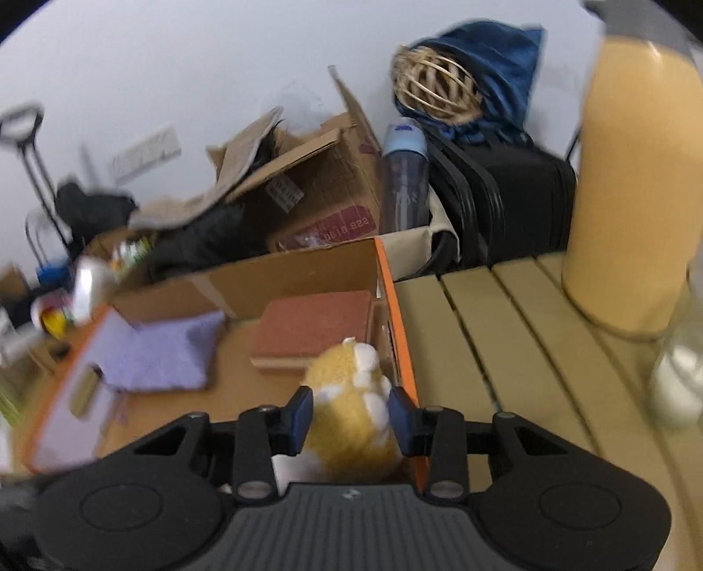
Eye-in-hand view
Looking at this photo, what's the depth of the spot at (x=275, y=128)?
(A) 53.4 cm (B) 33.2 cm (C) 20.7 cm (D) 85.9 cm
(A) 53.4 cm
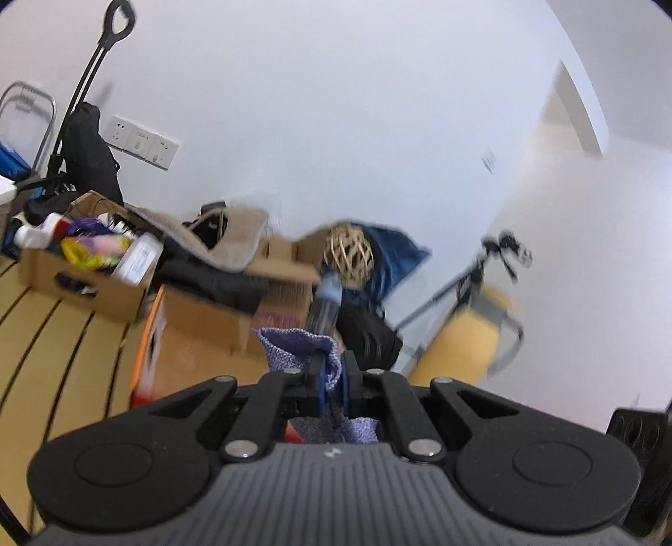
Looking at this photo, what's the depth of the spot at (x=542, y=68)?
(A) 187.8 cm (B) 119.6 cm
(B) 119.6 cm
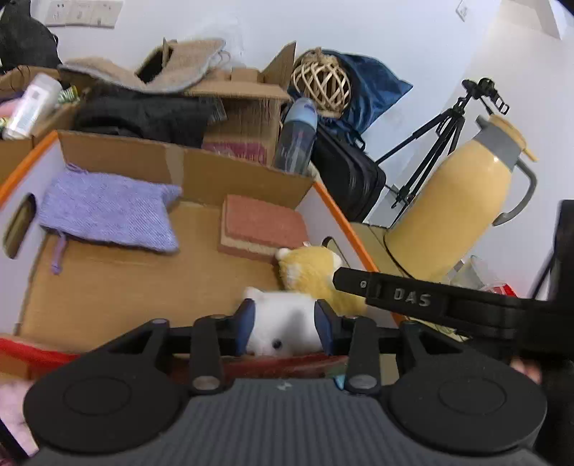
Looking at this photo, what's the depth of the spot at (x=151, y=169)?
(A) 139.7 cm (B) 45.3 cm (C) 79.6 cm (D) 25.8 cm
(D) 25.8 cm
